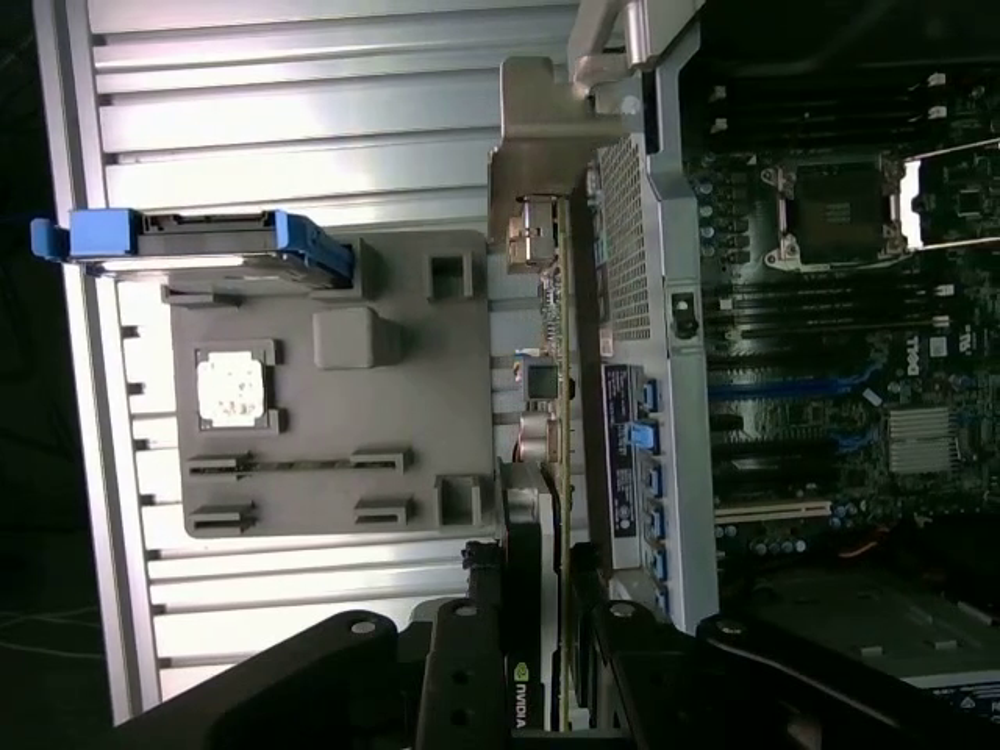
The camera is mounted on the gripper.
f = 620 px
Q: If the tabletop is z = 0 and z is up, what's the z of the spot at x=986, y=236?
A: 1.6 centimetres
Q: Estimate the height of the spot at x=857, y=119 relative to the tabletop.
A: 1.8 centimetres
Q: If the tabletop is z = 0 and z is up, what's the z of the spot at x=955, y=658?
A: 14.6 centimetres
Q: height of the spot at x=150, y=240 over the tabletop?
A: 15.5 centimetres
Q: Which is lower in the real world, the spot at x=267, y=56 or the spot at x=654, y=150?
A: The spot at x=267, y=56
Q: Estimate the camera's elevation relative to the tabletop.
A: 43.4 centimetres
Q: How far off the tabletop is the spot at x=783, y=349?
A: 1.7 centimetres
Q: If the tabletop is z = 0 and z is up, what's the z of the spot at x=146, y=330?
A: 0.0 centimetres
